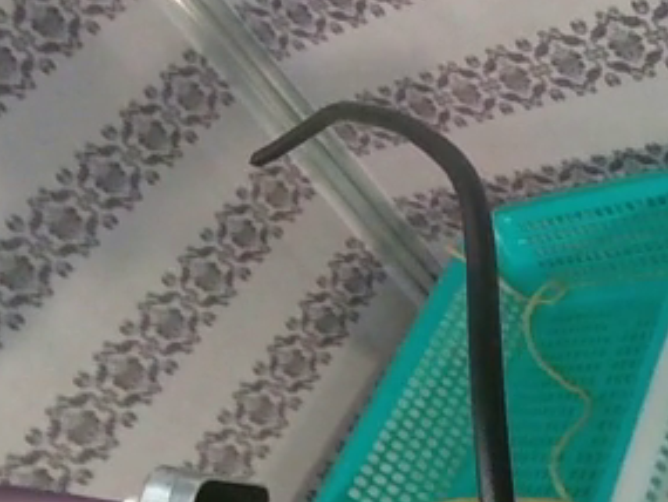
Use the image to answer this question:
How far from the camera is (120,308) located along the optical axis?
2.891 ft

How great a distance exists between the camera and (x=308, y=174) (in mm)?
1014

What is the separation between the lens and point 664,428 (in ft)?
1.783

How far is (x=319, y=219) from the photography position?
1.021m

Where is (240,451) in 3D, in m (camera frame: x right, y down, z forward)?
(-0.088, 0.196, 0.944)

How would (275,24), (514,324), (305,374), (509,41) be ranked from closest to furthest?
(509,41)
(514,324)
(275,24)
(305,374)

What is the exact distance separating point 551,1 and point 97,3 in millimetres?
427

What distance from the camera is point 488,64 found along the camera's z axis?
80.5cm

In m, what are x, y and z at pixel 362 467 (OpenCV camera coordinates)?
(0.024, 0.167, 0.730)

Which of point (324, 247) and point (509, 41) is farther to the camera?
point (324, 247)

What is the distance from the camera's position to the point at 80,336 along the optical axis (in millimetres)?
858

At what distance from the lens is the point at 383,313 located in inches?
42.01

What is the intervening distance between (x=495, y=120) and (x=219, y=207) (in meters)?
0.291

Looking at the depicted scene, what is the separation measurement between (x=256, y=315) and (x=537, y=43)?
1.323 feet

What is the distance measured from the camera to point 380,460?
740 mm

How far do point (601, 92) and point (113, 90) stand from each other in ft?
1.472

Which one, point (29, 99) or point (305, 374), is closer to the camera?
point (29, 99)

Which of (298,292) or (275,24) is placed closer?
(275,24)

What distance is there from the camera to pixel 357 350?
104.0 cm

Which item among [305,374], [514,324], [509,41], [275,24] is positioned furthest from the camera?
[305,374]

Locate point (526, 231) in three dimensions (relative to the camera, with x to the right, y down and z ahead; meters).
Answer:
(0.178, -0.018, 0.841)

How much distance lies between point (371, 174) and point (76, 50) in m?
0.326

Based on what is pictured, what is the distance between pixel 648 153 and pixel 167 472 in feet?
1.920
